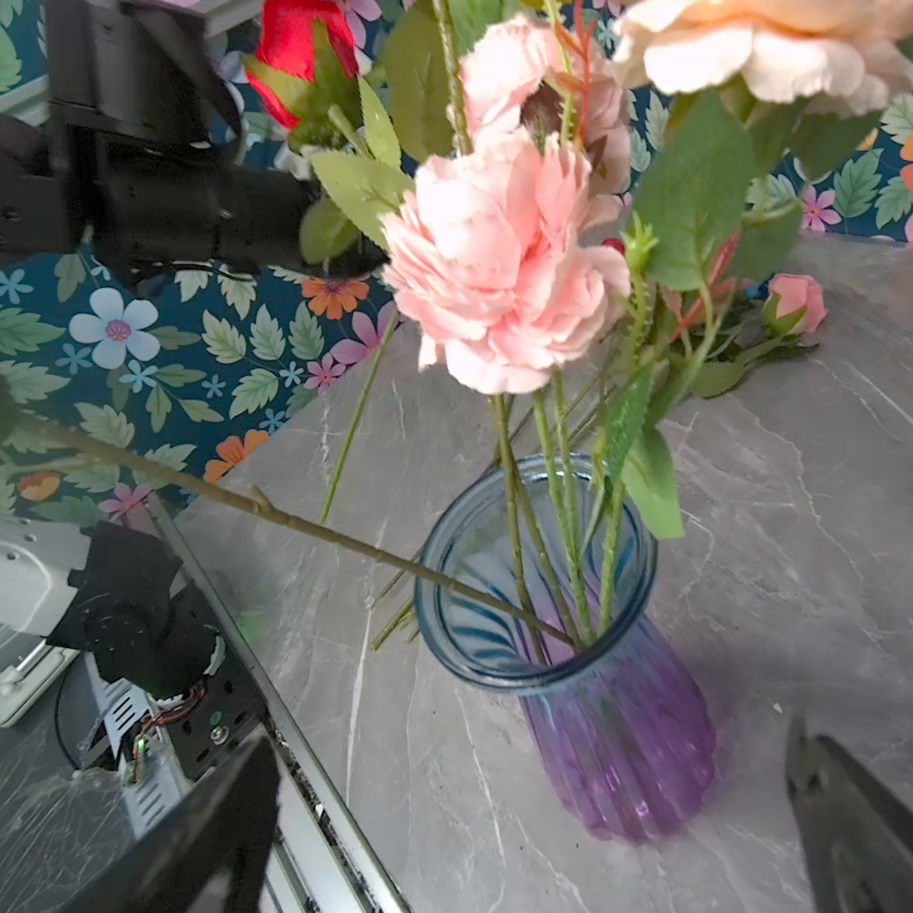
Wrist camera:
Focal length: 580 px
To line the gripper up with the purple vase at (641, 803), it needs to move 0.060 meters right.
The tool-frame vertical offset from the gripper line to the purple vase at (641, 803) comes out to 0.219 meters down.
The purple vase at (641, 803) lies ahead of the gripper tips, along the gripper axis, by 0.132 meters.
